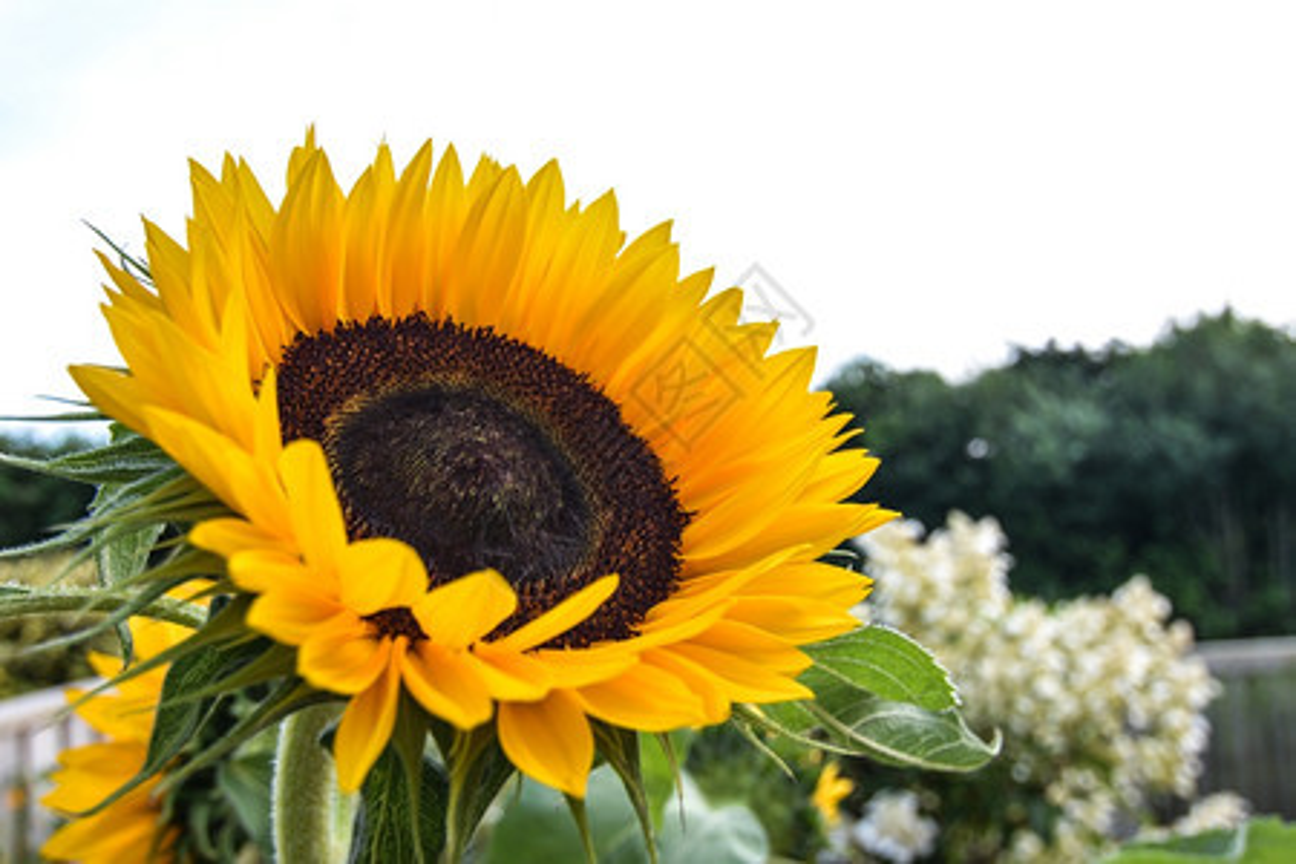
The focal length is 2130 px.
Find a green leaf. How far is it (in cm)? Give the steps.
Pixel: (876, 730)
Edges: (741, 709), (997, 750)
Size in pixels = sqrt((997 - 741)^2 + (750 - 709)^2) = 259 px
Physical size ≈ 5.5 cm
Distance from the camera = focal length * physical size / size in pixels = 2130 * 5.5 / 259 = 45.2 cm
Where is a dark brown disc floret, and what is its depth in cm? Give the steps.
Pixel: (488, 465)
Edges: (289, 347), (678, 577)
Size in pixels = sqrt((678 - 289)^2 + (577 - 347)^2) = 452 px
Physical size ≈ 10.7 cm
Distance from the camera = focal length * physical size / size in pixels = 2130 * 10.7 / 452 = 50.4 cm
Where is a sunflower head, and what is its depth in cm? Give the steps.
Pixel: (488, 453)
Edges: (108, 263), (839, 632)
Size in pixels = sqrt((839 - 108)^2 + (632 - 263)^2) = 819 px
Physical size ≈ 18.3 cm
Distance from the camera = focal length * physical size / size in pixels = 2130 * 18.3 / 819 = 47.6 cm
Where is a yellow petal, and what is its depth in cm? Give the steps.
Pixel: (370, 724)
Edges: (344, 790), (404, 637)
Size in pixels = sqrt((404 - 344)^2 + (790 - 637)^2) = 164 px
Physical size ≈ 3.0 cm
Distance from the camera = focal length * physical size / size in pixels = 2130 * 3.0 / 164 = 39.0 cm
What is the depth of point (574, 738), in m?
0.396
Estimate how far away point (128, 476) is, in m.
0.417
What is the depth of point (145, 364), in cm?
40.0
